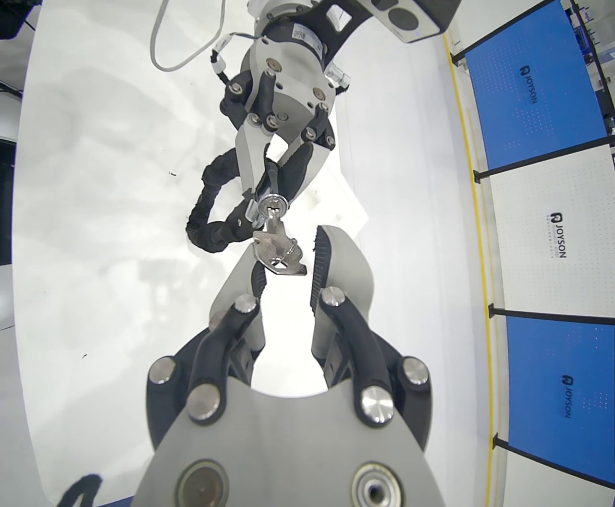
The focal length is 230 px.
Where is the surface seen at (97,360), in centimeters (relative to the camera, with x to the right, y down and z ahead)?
(-30.5, 17.5, 31.8)

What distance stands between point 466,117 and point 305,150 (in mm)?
3143

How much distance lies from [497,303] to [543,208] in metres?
1.02

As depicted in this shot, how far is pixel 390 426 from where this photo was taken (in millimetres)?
54

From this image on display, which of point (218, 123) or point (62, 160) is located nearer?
point (62, 160)

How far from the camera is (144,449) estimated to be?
33.5 centimetres

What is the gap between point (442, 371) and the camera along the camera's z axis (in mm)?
1800

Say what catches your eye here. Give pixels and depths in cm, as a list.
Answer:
- silver key [278, 249]: 12.2 cm
- lock [273, 206]: 14.3 cm

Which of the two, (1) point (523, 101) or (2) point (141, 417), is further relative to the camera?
(1) point (523, 101)

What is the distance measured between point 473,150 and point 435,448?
2.83 m

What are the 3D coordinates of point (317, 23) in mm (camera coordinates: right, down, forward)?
(12, -180, 177)

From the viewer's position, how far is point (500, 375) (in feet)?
7.62

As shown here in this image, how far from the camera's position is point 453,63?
7.820ft

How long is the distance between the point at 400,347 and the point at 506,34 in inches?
118.90

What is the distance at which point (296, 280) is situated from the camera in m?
0.51

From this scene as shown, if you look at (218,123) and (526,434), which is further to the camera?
(526,434)

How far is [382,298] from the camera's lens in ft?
4.95

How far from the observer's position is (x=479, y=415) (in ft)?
6.82
